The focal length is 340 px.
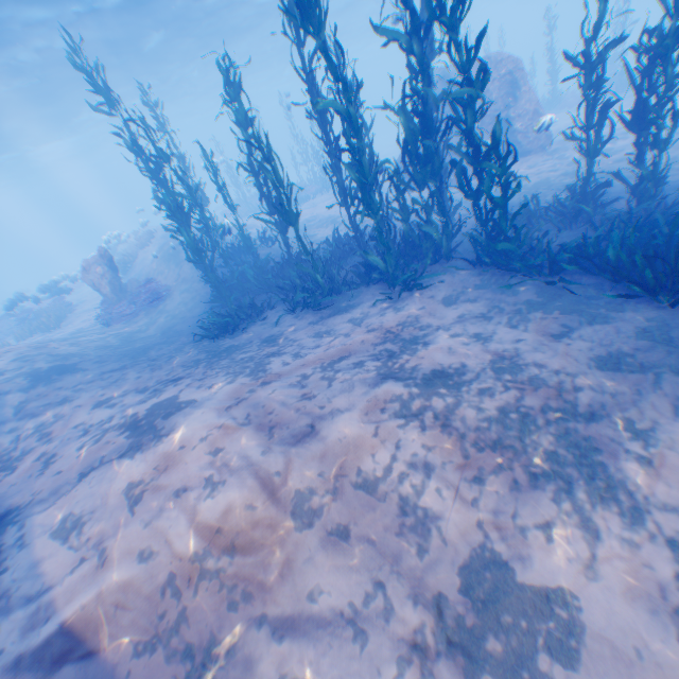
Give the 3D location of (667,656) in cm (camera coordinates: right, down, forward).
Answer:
(281, 271, 290)

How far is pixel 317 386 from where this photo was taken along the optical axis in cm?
550

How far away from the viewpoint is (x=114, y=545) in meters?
4.00

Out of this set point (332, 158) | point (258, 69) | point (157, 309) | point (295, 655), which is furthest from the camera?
point (258, 69)

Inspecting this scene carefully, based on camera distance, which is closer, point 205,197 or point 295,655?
point 295,655

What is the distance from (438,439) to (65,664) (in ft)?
15.1

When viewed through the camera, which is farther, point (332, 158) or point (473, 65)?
point (473, 65)

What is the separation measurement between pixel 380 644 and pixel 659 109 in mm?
10001

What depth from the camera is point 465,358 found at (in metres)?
5.65

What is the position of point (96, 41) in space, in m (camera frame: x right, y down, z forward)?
(-14.66, -17.91, 20.44)

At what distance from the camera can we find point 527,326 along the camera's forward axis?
19.7 feet

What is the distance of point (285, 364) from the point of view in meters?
6.67

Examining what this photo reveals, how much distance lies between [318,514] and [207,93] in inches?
2114

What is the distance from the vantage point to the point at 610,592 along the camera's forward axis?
322 centimetres

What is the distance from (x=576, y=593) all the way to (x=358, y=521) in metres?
2.19

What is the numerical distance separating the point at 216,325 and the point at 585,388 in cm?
875

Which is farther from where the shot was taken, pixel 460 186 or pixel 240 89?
pixel 240 89

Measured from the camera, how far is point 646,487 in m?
3.67

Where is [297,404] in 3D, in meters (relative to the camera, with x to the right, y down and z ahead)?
(-0.62, 0.97, 5.04)

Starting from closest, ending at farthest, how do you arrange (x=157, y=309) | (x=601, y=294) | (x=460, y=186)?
(x=601, y=294) < (x=460, y=186) < (x=157, y=309)

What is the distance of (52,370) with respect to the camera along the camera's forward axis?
883cm

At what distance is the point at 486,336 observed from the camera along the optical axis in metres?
6.07

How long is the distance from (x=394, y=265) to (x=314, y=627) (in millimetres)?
7531
